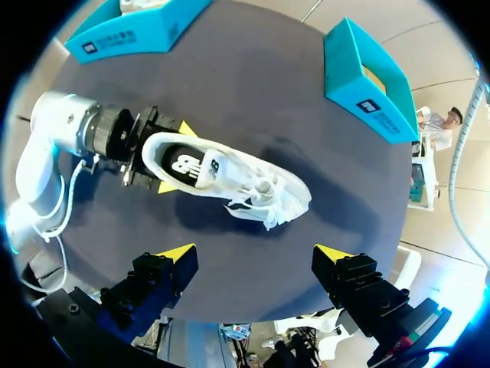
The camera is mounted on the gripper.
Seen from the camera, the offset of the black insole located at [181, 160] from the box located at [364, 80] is 34.8 cm to the left, 18.2 cm down and 1.2 cm forward.
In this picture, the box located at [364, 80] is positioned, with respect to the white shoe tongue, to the right.
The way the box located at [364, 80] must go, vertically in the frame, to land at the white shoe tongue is down.
